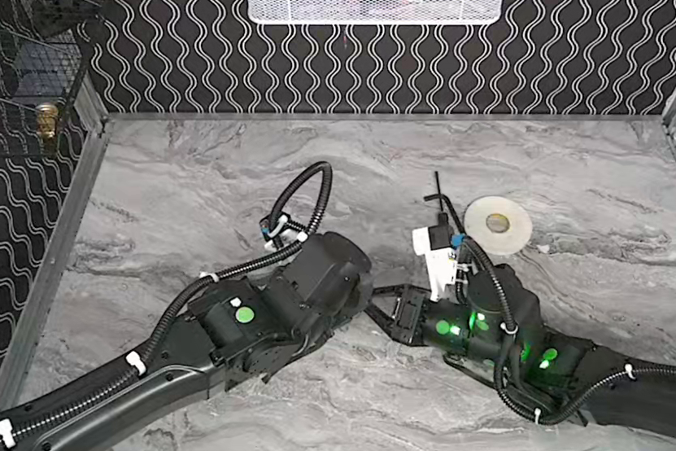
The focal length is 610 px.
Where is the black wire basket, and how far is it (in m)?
(5, 72), 0.951 m
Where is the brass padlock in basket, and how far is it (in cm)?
(47, 112), 82.4 cm
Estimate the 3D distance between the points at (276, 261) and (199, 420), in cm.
41.0
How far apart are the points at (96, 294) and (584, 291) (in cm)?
79.1
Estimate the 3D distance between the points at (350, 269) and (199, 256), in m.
0.536
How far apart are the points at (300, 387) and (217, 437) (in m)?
0.132
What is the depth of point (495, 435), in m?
0.847
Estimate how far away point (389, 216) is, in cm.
107.5
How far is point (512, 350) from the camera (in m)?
0.611
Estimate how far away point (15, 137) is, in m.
0.978
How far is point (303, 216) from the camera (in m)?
1.082
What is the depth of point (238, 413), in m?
0.864
